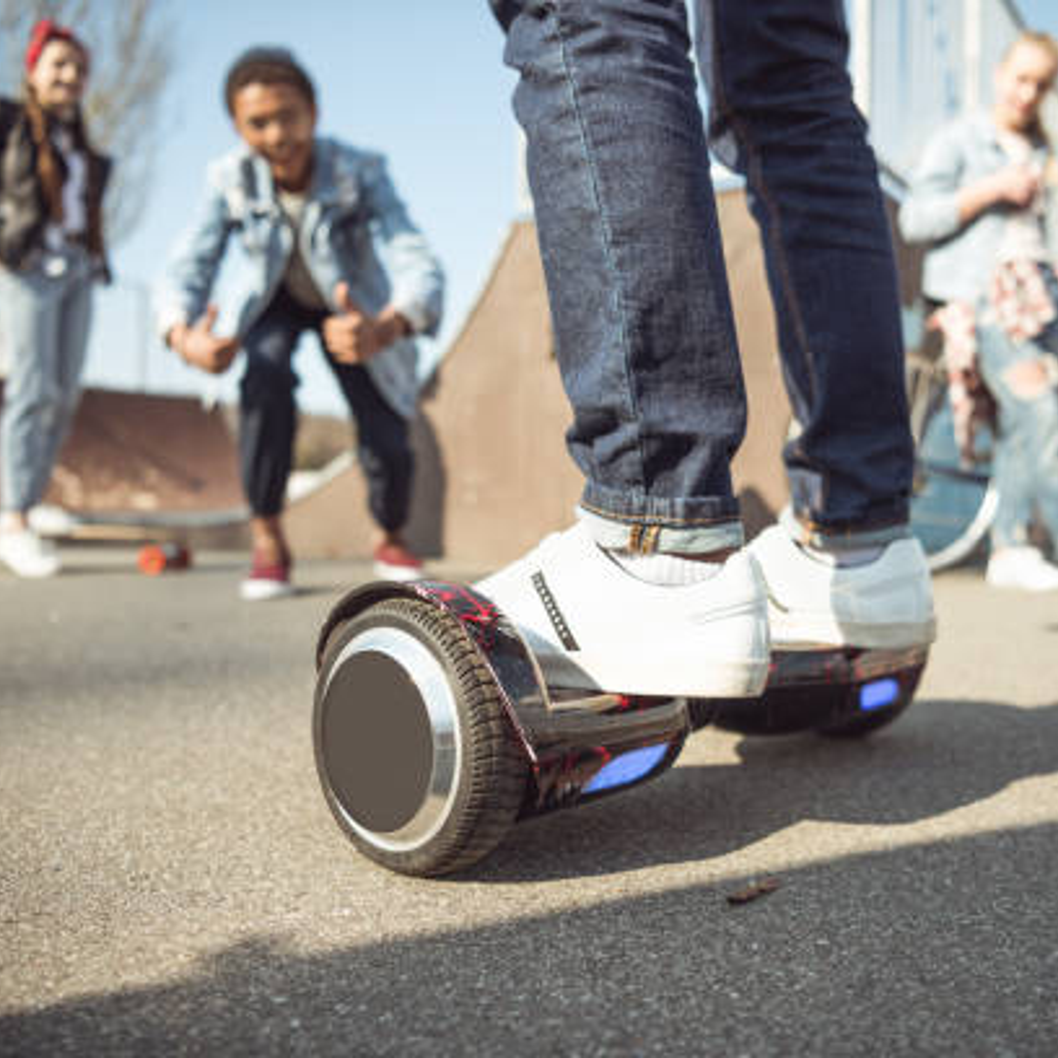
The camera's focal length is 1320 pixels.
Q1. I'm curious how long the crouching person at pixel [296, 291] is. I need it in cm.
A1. 138.0 cm

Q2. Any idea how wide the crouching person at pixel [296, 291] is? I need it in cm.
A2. 73.0 cm

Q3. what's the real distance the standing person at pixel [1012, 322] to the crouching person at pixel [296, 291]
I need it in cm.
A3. 197.0 cm

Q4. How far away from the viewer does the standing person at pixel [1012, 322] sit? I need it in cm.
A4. 371.8 cm

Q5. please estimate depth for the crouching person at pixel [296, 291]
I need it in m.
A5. 3.448 m

